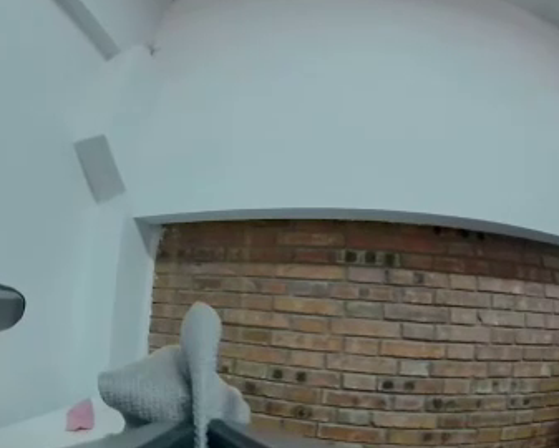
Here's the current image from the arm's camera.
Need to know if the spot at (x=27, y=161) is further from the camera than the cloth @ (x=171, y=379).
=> yes
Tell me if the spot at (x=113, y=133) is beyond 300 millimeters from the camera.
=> yes
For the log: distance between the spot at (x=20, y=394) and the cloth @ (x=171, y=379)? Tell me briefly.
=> Measured in 3D, the distance from the spot at (x=20, y=394) to the cloth @ (x=171, y=379) is 77.5 centimeters.
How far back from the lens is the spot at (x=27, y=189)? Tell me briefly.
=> From where the picture was taken, the spot at (x=27, y=189) is about 49.9 centimeters away.
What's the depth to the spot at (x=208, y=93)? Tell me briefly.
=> Relative to the camera, the spot at (x=208, y=93) sits at a depth of 97.0 centimeters.
